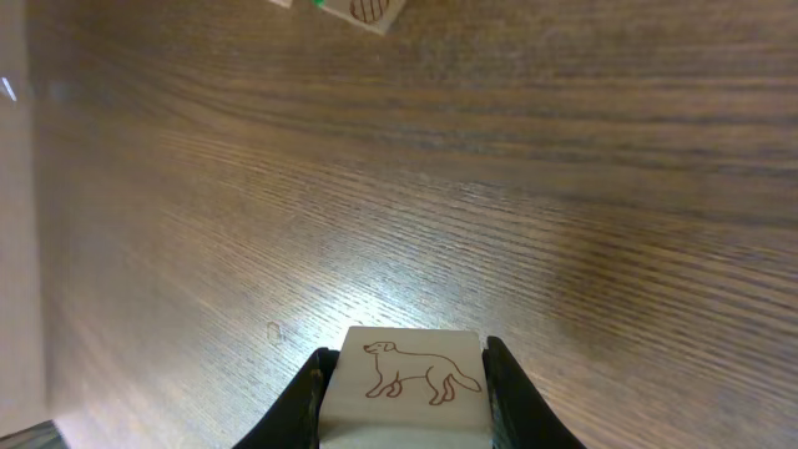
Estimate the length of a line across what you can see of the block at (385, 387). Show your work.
True span ≈ 2.9 cm
Edges: (328, 387), (485, 387)
Apparent span = 485 - 328 = 157 px
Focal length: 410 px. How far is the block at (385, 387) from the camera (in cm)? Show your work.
Depth = focal length × true span / apparent span = 410 × 2.9 / 157 = 7.6 cm
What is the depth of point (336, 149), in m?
0.160
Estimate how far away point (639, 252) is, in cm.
10.0
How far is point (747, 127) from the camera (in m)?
0.085
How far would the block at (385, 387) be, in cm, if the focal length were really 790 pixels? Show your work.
Depth = focal length × true span / apparent span = 790 × 2.9 / 157 = 14.6 cm
